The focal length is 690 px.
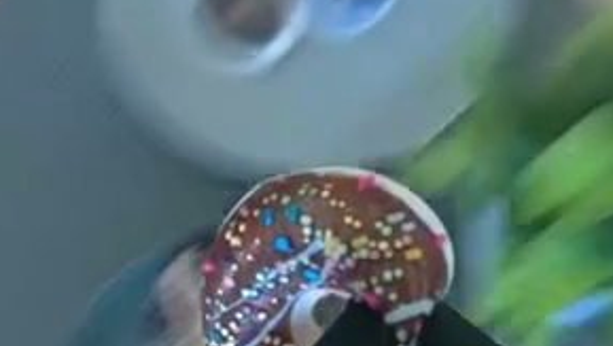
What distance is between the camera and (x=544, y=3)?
347 mm

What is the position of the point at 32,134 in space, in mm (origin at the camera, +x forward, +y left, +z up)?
(336, 130, 18)

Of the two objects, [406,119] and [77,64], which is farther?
[77,64]

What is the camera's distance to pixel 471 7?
13.39 inches

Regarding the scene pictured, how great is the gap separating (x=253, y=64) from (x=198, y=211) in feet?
0.250

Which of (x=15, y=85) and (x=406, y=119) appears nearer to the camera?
(x=406, y=119)

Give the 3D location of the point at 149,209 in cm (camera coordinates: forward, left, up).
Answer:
(32.0, 7.2, -1.7)

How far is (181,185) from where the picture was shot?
323 millimetres

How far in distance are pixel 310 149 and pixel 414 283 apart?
0.215 meters

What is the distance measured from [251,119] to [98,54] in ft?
0.283

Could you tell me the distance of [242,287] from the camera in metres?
0.113

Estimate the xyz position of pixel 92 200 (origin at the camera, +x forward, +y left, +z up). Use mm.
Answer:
(323, 98, -13)

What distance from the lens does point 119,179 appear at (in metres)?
0.325

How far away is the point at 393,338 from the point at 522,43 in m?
0.274

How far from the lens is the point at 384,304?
0.100 m

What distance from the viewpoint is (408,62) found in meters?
0.335

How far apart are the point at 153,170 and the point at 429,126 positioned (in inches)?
5.04

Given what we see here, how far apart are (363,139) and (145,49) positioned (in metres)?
0.111

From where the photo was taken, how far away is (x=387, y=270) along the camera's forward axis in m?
0.102

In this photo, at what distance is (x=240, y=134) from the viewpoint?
321mm

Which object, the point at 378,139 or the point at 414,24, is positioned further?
the point at 414,24
